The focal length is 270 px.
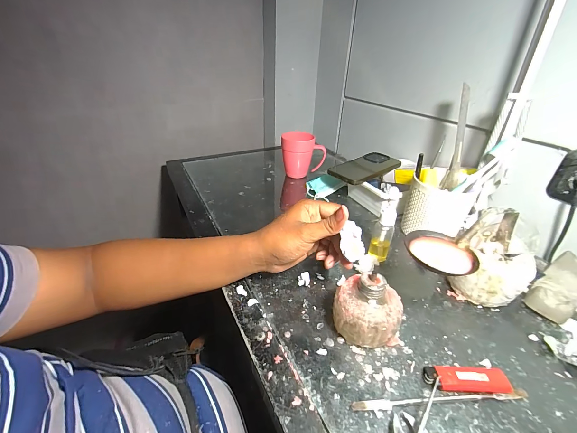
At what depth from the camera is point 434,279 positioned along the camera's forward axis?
39.3cm

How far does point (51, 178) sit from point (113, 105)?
25.8 cm

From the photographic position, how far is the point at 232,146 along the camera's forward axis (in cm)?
87.1

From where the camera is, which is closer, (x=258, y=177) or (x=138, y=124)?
(x=258, y=177)

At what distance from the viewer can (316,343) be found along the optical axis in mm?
306

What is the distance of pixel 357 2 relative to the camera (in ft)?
2.378

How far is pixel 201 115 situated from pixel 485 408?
2.823 feet

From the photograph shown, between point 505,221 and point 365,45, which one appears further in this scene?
point 365,45

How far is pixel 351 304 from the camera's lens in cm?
29.3

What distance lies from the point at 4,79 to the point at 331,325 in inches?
33.25

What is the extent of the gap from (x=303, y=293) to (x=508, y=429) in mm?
234

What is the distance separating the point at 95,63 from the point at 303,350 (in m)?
0.778

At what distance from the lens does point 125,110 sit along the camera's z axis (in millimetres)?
725

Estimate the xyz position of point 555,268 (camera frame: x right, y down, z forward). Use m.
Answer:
(0.397, 0.078, 0.397)

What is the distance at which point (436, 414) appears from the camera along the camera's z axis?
0.248 metres

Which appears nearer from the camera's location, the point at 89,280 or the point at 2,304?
the point at 2,304

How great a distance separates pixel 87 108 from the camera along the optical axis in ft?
2.244

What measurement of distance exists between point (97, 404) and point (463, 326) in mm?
404

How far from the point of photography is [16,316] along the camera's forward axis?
261 mm

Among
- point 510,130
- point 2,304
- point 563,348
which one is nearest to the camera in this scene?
point 2,304

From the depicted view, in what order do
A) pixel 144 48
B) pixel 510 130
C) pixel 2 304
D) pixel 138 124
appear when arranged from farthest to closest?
pixel 138 124
pixel 144 48
pixel 510 130
pixel 2 304

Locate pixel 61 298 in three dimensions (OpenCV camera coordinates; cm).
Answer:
(-26.3, 9.5, 30.9)

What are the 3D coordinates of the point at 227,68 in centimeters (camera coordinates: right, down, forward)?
(-17.6, -42.4, 76.3)
